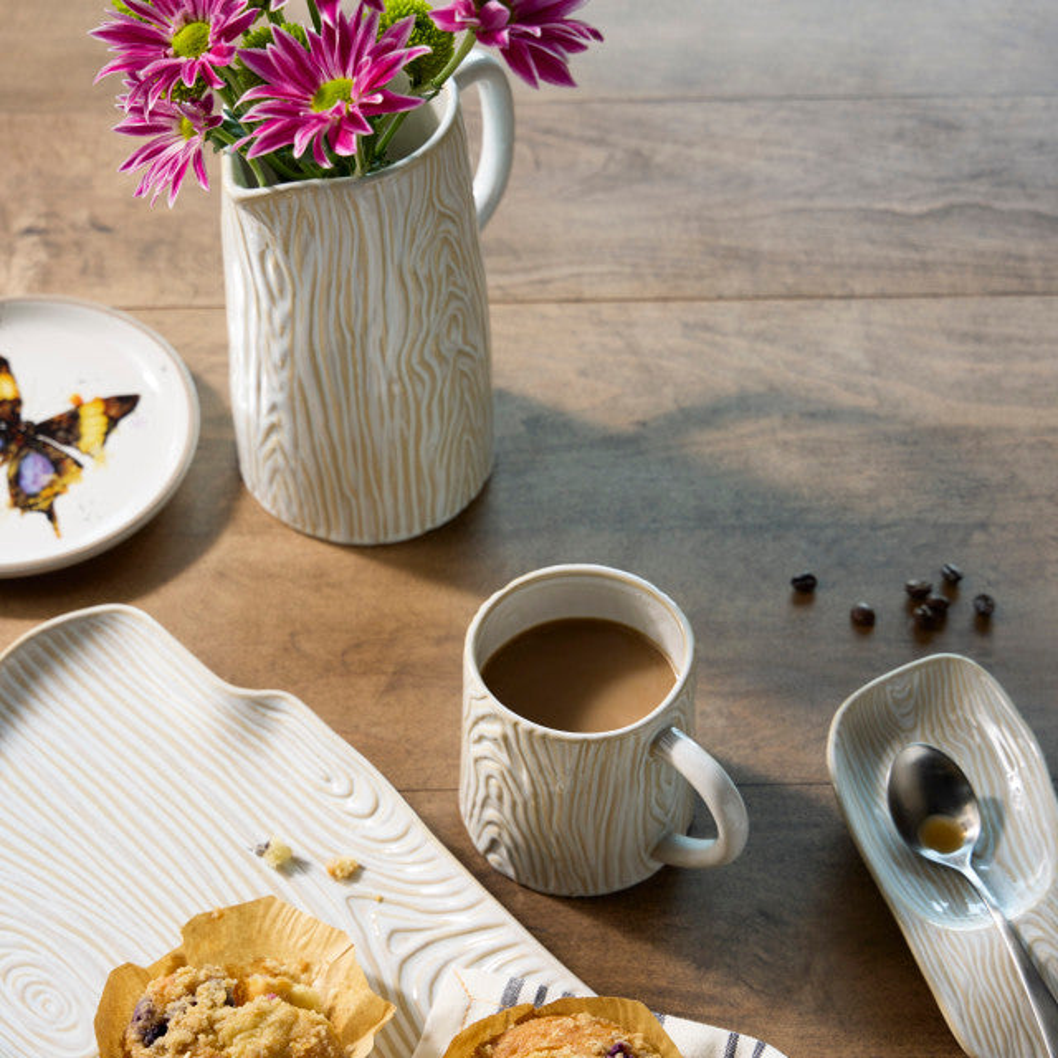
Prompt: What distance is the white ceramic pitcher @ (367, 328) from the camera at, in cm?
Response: Roughly 81.2 cm from the viewpoint.

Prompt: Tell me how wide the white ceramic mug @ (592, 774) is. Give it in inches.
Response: Around 3.4 in across.

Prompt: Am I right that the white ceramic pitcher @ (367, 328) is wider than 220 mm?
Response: no

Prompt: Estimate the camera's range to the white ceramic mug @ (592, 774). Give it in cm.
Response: Estimated at 74.8 cm.

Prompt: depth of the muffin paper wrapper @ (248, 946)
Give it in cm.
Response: About 75.7 cm from the camera.

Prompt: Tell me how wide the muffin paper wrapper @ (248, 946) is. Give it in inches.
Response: 3.4 in or so.

